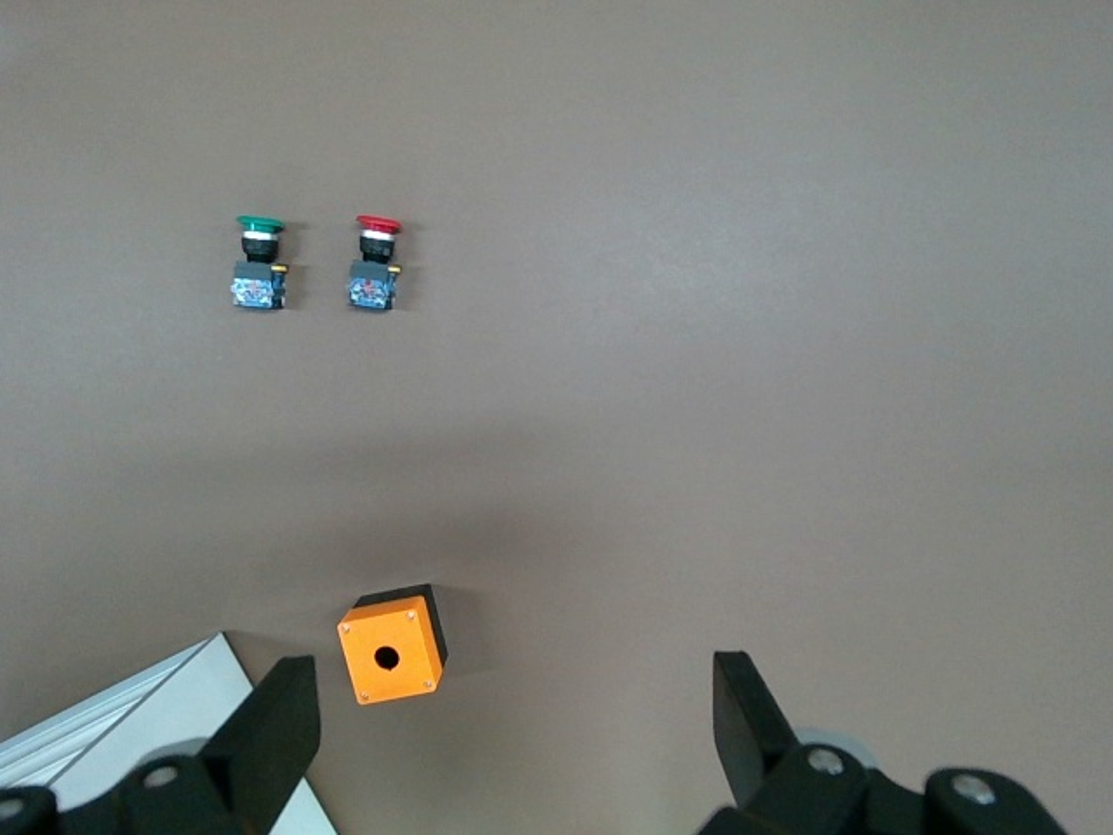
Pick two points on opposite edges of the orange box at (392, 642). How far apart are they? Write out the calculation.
Real size ≈ 9.6 cm
Edge pixels: (380, 593), (406, 696)
Apparent size = sqrt((406 - 380)^2 + (696 - 593)^2) = 106 px
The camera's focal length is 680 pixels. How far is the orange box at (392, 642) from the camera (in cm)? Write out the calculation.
Depth = focal length * real size / apparent size = 680 * 9.6 / 106 = 61.6 cm
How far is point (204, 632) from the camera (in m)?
0.650
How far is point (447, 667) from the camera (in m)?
0.653
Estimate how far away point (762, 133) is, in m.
0.584
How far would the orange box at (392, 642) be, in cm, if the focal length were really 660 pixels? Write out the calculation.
Depth = focal length * real size / apparent size = 660 * 9.6 / 106 = 59.8 cm
